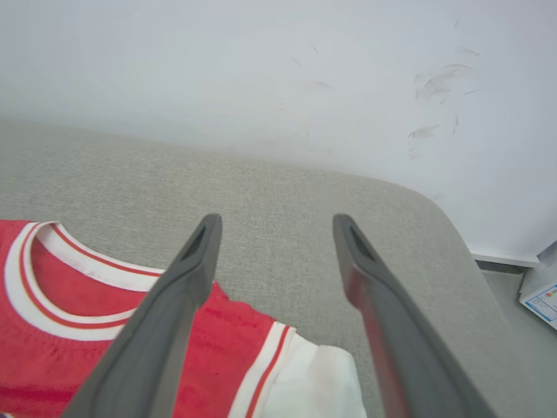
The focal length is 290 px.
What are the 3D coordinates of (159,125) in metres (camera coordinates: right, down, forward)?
(-0.221, -0.155, 0.518)

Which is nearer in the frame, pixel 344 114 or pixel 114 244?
pixel 114 244

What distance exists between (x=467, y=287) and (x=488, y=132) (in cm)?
35.1

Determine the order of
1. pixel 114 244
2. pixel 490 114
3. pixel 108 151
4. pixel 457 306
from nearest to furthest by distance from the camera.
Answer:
1. pixel 114 244
2. pixel 457 306
3. pixel 108 151
4. pixel 490 114

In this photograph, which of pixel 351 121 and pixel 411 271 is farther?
pixel 351 121

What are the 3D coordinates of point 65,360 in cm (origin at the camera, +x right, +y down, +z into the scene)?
(-13.5, 9.6, 17.3)

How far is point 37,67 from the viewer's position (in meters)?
0.446

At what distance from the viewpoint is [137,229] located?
0.853 feet

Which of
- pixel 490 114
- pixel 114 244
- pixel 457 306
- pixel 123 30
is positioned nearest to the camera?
pixel 114 244

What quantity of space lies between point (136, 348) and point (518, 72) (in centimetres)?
61.8

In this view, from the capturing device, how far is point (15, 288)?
0.196 metres

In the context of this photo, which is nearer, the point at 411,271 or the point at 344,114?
the point at 411,271

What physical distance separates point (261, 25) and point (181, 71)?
147mm

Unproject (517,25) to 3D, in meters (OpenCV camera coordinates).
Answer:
(0.351, -0.269, 0.395)

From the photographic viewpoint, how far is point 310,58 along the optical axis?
17.13 inches

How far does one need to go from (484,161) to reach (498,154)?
2.6cm

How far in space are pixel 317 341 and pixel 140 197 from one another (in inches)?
8.65

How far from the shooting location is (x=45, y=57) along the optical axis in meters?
0.435

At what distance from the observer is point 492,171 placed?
57.2 centimetres

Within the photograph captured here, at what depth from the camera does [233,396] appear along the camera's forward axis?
184 millimetres

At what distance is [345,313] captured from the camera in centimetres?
24.8

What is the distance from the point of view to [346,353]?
21.6cm

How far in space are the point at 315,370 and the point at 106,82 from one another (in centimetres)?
52.9
